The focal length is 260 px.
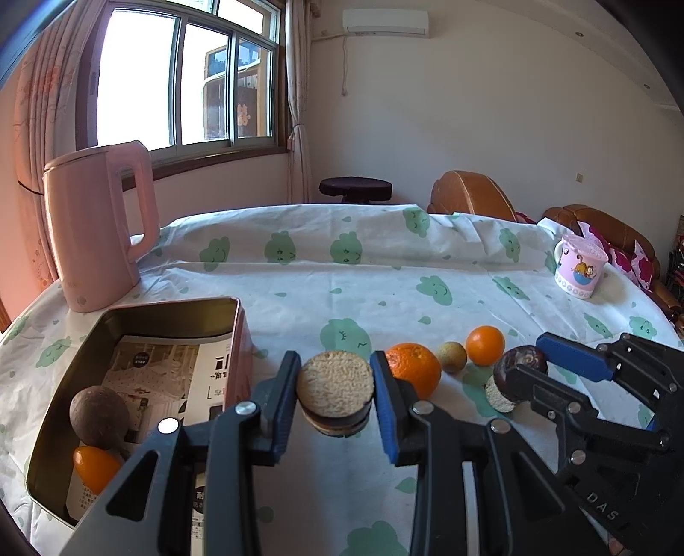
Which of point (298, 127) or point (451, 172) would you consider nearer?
point (451, 172)

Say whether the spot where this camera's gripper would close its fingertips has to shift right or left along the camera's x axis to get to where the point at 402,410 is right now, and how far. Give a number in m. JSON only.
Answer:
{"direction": "right", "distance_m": 0.022}

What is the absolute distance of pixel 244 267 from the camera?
0.34 m

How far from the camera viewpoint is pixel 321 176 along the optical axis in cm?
239.8

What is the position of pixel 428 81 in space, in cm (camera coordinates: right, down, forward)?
(85.5, -193.4, 169.1)

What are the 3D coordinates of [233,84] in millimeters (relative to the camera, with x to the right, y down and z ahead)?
(-687, -1416, 1258)

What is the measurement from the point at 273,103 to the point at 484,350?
2369mm

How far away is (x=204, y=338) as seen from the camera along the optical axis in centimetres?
22.3

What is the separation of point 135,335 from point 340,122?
8.301 ft

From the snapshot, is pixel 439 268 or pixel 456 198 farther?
pixel 456 198

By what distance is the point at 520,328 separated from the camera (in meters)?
0.24

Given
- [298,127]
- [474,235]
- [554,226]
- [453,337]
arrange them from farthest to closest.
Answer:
[298,127] → [554,226] → [474,235] → [453,337]

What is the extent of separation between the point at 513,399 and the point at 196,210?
1552 mm

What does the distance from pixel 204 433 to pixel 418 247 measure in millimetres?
358

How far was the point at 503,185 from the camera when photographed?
2.00 metres

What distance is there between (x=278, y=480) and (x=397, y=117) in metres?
2.60

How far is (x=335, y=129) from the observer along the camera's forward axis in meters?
2.15

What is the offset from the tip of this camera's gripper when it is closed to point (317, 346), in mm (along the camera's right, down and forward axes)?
(-15, 12, 96)

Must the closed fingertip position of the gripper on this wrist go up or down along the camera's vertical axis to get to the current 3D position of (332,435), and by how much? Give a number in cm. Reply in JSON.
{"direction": "down", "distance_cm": 3.2}

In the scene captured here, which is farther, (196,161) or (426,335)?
(196,161)

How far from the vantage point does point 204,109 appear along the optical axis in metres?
1.19

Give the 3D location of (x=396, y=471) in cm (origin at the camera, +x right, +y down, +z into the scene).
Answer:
(3.9, 11.0, 13.1)

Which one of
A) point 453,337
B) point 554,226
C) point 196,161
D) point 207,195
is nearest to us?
point 453,337

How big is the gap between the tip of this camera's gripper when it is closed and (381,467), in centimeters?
7.9

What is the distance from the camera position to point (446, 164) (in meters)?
2.08

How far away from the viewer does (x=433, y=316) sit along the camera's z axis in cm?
26.5

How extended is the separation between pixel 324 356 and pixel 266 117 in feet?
7.75
